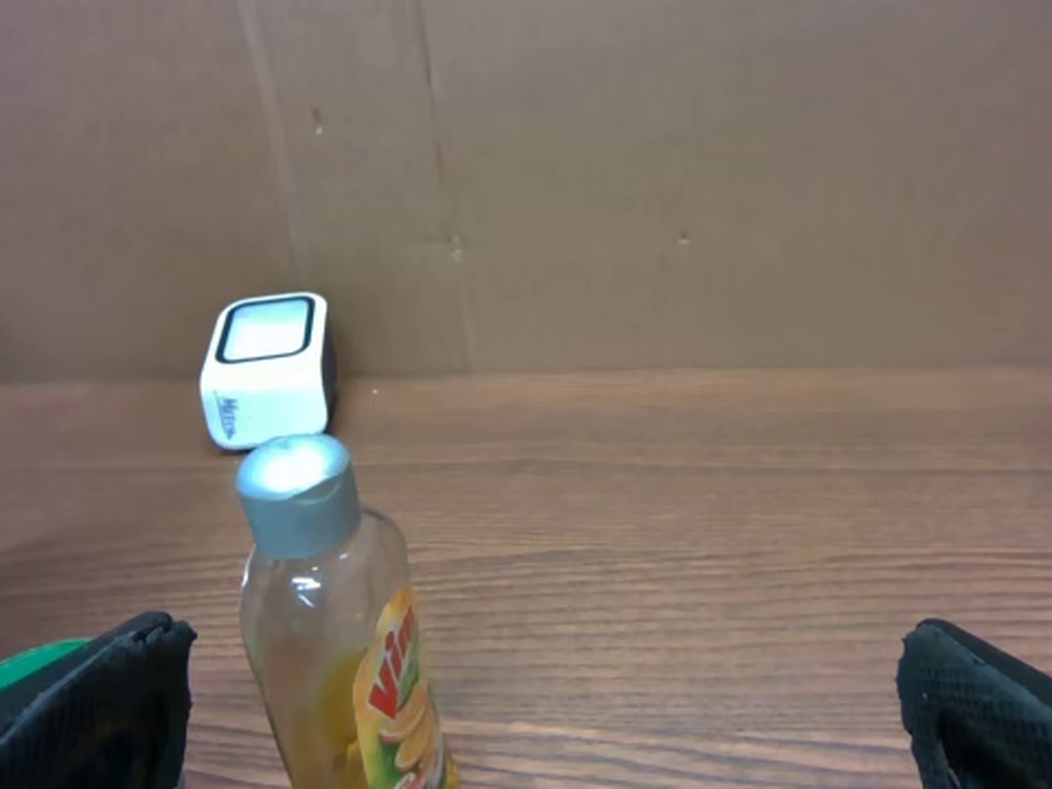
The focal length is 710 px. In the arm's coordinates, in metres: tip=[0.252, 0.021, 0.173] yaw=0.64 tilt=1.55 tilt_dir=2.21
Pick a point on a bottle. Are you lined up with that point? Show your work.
Bottle: pixel (332, 634)
Where the gripper would land if lowered vertically: below the picture
Error right in the picture ~ -0.071 m
Error up in the picture ~ 0.080 m
Picture right, in the arm's axes = (cos(yaw), sin(yaw)) = (cos(0.64), sin(0.64)) = (0.802, 0.597)
Picture up, in the arm's axes = (-sin(yaw), cos(yaw)) = (-0.597, 0.802)
Move = error right * picture right + error up * picture up = -0.071 * (0.802, 0.597) + 0.080 * (-0.597, 0.802) = (-0.105, 0.022) m
Goal = tip + move = (0.252, 0.021) + (-0.105, 0.022) = (0.147, 0.043) m
Length of the move = sqrt((-0.105)**2 + 0.022**2) = 0.107 m
Lined up (within 0.02 m)? 0.107 >= 0.02, so no
